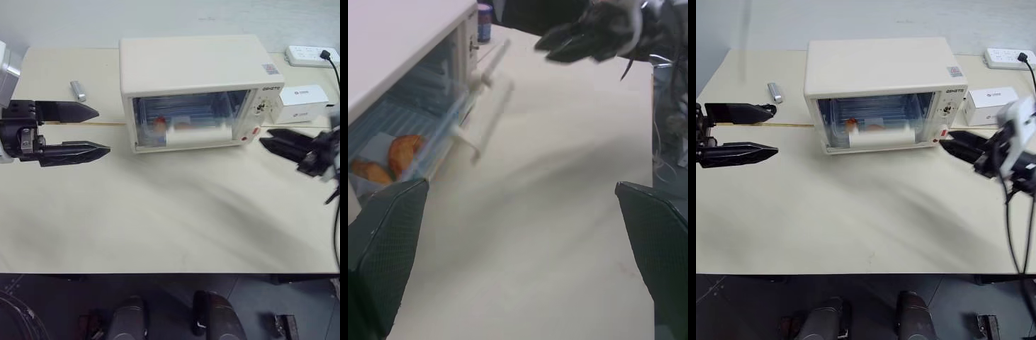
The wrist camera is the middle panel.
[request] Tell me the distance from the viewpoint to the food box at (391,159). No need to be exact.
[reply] 13 inches
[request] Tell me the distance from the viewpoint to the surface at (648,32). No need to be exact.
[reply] 13 inches
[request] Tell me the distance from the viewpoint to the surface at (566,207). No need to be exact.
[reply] 14 inches
